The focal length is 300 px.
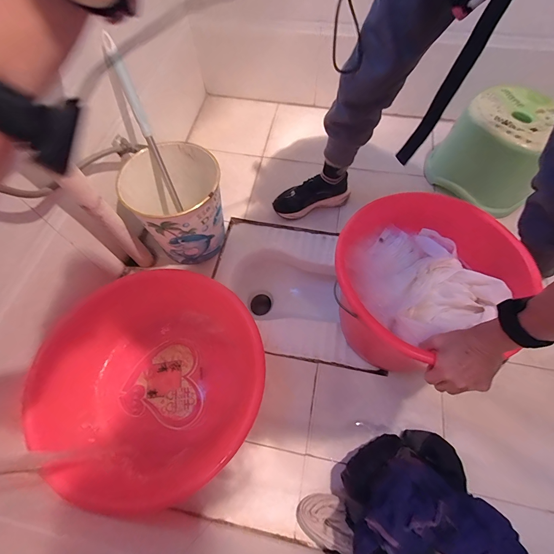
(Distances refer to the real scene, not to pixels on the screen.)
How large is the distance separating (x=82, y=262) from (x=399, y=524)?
858 millimetres

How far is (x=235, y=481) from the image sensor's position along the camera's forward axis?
2.179 ft

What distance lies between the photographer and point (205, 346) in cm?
80.4

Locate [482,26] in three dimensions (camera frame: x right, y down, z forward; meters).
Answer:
(0.285, -0.347, 0.423)

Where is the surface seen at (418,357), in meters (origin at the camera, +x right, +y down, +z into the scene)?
(0.232, 0.133, 0.501)

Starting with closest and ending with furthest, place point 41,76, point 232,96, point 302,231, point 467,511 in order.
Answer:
1. point 41,76
2. point 467,511
3. point 302,231
4. point 232,96

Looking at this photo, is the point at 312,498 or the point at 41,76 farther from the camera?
the point at 312,498

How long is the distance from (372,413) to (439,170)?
86.5 cm

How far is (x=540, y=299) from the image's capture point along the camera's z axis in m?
0.36

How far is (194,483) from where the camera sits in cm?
54.8

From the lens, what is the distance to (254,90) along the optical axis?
129.7 centimetres

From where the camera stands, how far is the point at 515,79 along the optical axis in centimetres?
110.0

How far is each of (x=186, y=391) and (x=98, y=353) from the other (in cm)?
24.5

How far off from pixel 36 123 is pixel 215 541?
845 mm

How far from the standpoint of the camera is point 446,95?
50.3 centimetres

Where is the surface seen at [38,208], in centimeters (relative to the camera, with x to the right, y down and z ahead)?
(-48.2, -13.8, 61.5)

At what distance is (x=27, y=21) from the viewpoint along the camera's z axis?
0.21m

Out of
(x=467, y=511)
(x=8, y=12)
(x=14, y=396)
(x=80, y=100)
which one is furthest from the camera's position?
(x=14, y=396)

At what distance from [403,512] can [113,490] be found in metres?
0.52

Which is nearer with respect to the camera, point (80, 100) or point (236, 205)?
point (80, 100)

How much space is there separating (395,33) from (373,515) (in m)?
0.77

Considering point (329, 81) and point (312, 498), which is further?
point (329, 81)

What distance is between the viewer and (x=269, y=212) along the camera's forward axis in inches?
40.72
